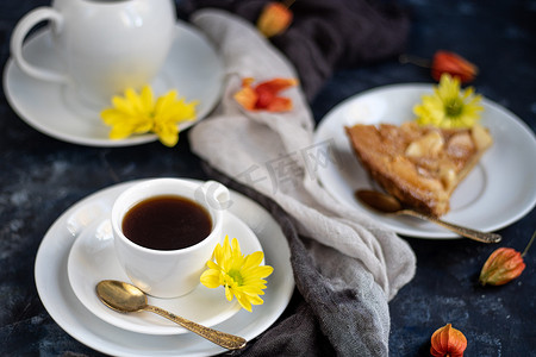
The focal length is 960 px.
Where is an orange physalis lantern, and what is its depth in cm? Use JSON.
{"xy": [265, 95], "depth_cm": 80.4}
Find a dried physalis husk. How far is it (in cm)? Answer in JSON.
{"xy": [453, 67], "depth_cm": 90.6}
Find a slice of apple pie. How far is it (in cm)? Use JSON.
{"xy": [419, 160], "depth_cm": 77.5}
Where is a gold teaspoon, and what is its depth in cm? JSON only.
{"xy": [138, 302], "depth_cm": 64.1}
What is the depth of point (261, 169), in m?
0.75
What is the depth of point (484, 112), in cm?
84.1
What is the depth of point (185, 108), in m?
0.78
